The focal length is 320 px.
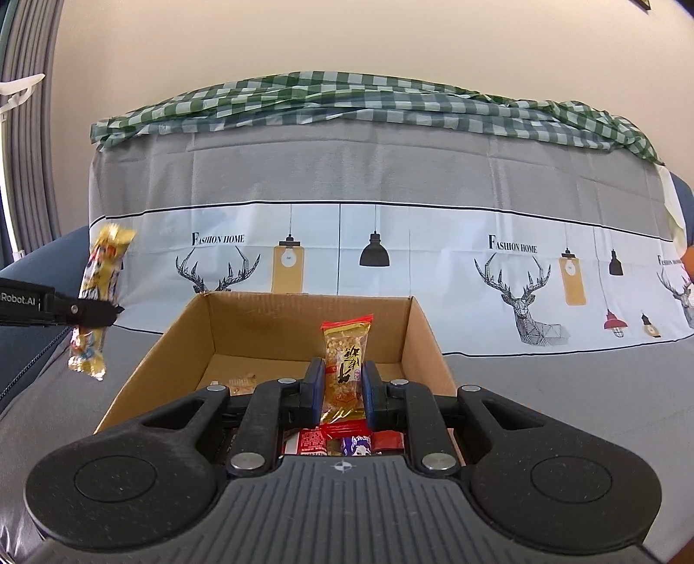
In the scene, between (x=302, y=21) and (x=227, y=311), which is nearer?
(x=227, y=311)

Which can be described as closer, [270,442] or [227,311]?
[270,442]

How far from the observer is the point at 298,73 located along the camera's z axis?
67.5 centimetres

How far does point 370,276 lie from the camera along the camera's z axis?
0.621 metres

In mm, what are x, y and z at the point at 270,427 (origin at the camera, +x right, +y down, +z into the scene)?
(-17, 32, 70)

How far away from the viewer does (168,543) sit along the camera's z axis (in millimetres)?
32

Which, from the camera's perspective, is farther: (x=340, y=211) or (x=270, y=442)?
(x=340, y=211)

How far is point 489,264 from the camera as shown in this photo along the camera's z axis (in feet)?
1.980

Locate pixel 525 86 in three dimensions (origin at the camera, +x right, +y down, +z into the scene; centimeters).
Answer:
(50.8, -57.3, 66.8)

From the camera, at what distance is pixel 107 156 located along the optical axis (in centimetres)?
55.2

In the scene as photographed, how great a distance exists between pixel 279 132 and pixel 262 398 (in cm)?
62.5

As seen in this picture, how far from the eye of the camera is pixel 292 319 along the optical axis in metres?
0.410

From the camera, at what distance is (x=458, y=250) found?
0.611 m

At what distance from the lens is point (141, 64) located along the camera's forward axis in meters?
0.631

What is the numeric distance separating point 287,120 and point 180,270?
14.92 inches

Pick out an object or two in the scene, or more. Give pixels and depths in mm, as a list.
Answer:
- yellow packet (104, 269): 187 mm
- grey cloth (521, 391): 409 mm
- green checked cloth (347, 100): 577 mm
- red-and-gold peanut bar packet (346, 365): 137 mm

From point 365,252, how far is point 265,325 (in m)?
0.280

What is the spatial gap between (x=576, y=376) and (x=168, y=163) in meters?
0.891
